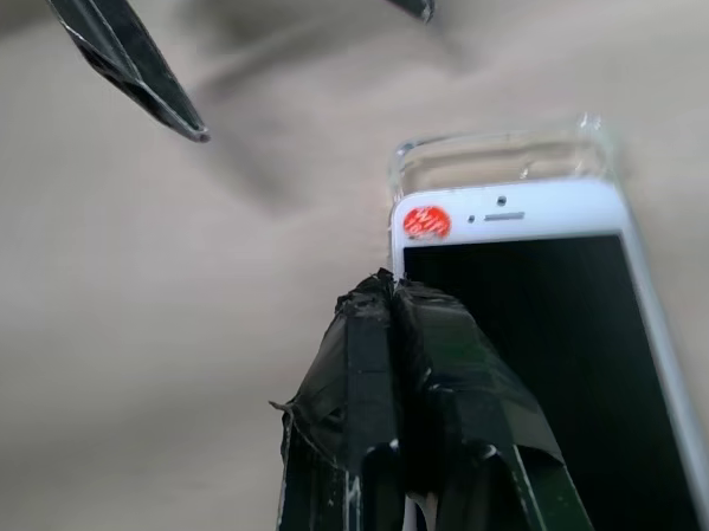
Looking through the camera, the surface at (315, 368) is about 7.0cm away.
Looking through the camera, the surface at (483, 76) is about 15.0cm away.
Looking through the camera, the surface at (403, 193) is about 13.8cm away.
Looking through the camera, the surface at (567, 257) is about 12.0cm away.
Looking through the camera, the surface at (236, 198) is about 14.7cm away.
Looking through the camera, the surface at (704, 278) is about 11.4cm away.
